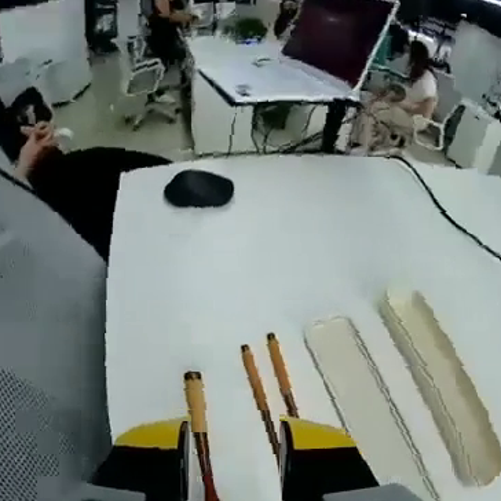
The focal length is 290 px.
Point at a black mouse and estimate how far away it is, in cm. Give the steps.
Position in the image: (196, 189)
Opposite edges: (165, 188), (233, 188)
Span in pixels = 233 − 165 = 68 px
Real span ≈ 9.7 cm
Distance = focal length × real span ÷ span in pixels = 290 × 9.7 ÷ 68 = 41.4 cm
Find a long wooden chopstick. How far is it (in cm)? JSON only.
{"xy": [251, 369], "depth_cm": 25.7}
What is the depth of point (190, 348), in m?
0.27
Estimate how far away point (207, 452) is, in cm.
20.9
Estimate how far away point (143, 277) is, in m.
0.33
